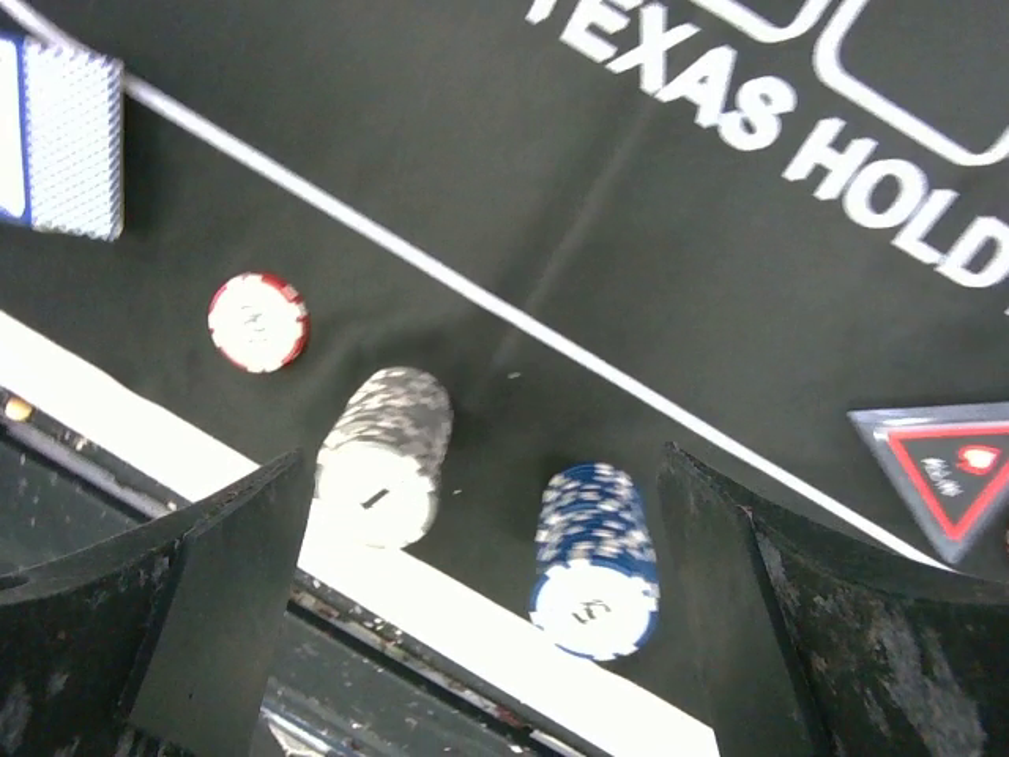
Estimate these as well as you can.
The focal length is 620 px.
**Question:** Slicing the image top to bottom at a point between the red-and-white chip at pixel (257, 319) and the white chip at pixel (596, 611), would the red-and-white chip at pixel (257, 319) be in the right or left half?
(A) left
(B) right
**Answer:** (A) left

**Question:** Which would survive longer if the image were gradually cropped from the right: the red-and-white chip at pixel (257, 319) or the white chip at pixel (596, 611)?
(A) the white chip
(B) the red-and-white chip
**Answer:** (B) the red-and-white chip

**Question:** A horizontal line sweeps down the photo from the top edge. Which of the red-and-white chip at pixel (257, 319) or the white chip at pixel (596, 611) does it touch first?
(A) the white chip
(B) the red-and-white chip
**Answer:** (B) the red-and-white chip

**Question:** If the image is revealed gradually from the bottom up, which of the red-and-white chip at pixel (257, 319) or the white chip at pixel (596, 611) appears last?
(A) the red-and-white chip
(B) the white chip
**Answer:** (A) the red-and-white chip

